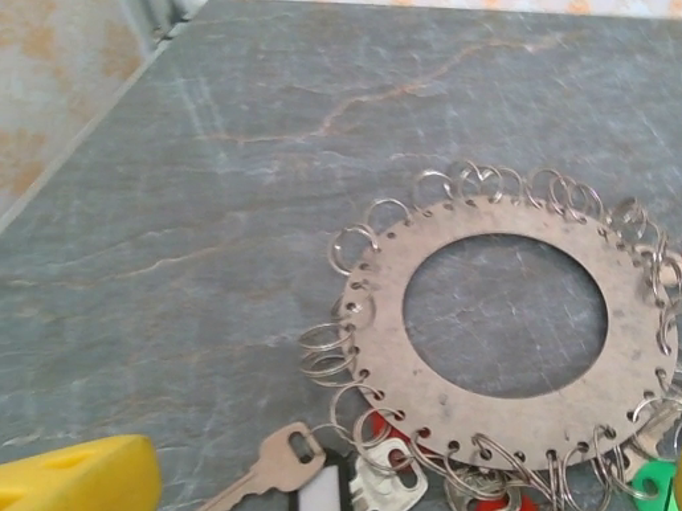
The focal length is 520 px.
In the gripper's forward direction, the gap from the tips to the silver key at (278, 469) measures 7 centimeters.
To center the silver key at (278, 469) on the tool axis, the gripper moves 5 centimeters to the left and 8 centimeters down.
